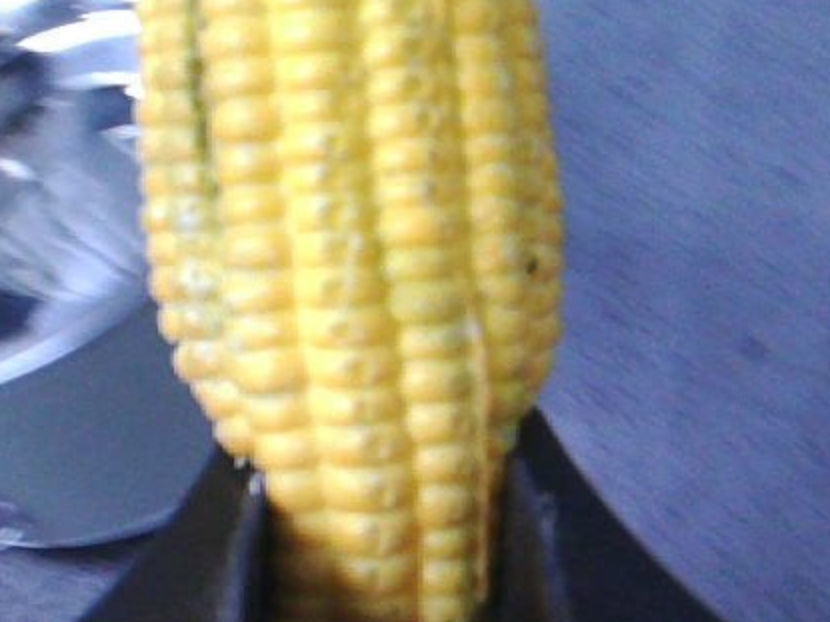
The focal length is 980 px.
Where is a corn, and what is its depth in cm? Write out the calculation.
Location: (355, 203)
Edge pixels: (148, 241), (559, 218)
Size in pixels = sqrt((559 - 148)^2 + (241 - 218)^2) = 412 px
Actual size ≈ 3.9 cm
Depth = focal length * actual size / size in pixels = 980 * 3.9 / 412 = 9.3 cm
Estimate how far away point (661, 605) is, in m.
0.068
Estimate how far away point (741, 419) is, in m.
0.332
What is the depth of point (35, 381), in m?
0.247
